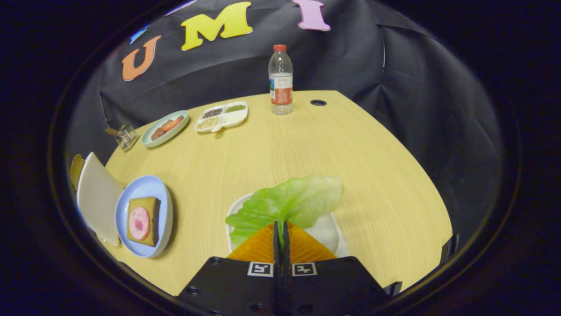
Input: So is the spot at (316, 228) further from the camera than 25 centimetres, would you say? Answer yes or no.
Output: No
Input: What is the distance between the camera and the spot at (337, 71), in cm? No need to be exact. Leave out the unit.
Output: 60
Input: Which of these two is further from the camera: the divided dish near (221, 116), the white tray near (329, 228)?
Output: divided dish
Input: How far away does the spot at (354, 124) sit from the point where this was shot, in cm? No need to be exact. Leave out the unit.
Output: 37
